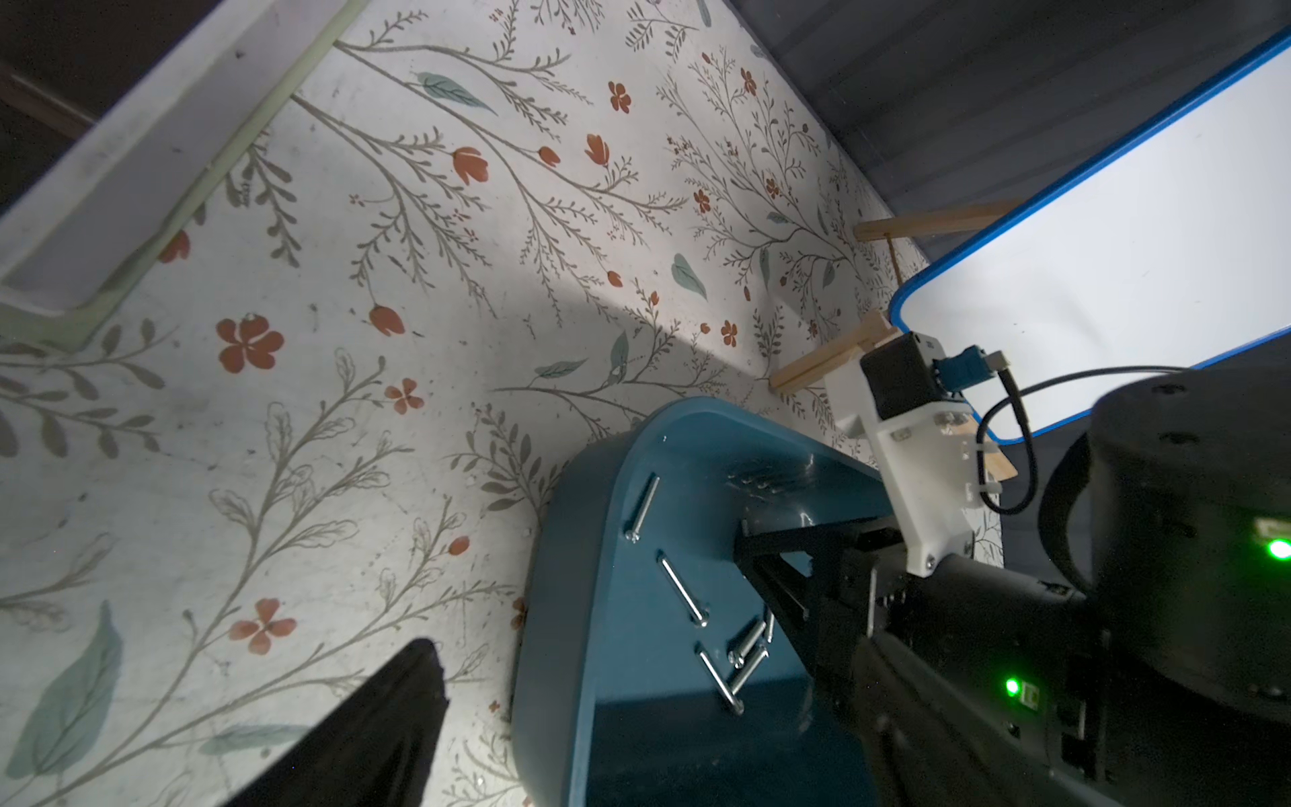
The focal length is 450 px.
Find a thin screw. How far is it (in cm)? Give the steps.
Position in the image: (634, 533)
Edge pixels: (629, 542), (659, 477)
Apparent size = sqrt((659 - 629)^2 + (542 - 477)^2) = 72 px
True size: about 3.3 cm
Distance = focal length * true size / apparent size = 450 * 3.3 / 72 = 20.6 cm
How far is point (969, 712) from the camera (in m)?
0.071
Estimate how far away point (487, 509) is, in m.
0.175
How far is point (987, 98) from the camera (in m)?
0.409
